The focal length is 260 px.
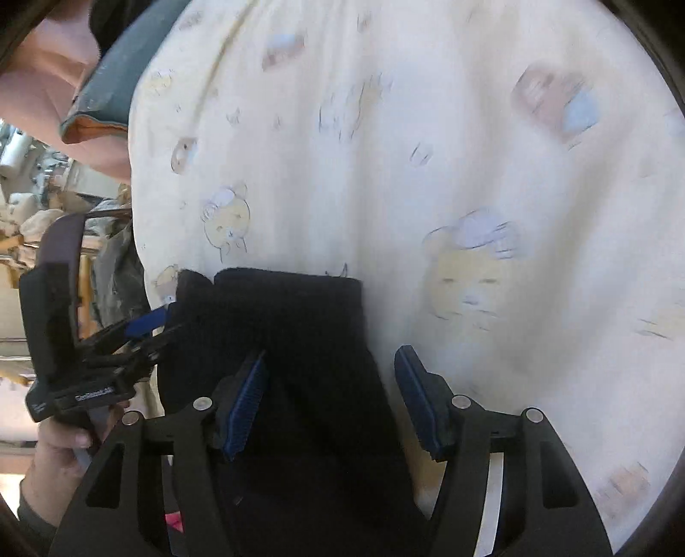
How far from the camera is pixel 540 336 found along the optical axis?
0.291 ft

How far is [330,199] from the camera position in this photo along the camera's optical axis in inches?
5.85

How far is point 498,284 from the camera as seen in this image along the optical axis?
102 mm

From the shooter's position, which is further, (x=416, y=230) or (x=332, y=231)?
(x=332, y=231)

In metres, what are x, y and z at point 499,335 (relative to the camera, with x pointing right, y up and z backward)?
(0.076, -0.023, -0.100)

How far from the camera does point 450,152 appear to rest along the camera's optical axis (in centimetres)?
11.2

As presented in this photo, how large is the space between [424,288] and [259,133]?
0.564 ft

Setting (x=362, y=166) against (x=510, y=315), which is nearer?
(x=510, y=315)

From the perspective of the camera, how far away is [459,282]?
0.367ft

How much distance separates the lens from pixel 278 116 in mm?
172

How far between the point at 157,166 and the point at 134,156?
0.153 ft

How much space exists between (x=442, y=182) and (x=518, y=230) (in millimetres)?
44

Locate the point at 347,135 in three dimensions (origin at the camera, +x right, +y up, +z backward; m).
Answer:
(0.010, 0.091, -0.143)

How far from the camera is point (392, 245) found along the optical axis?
130mm

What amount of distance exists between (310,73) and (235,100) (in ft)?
0.303

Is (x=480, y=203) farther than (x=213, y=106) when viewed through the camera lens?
No

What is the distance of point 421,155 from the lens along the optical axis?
12.1 cm
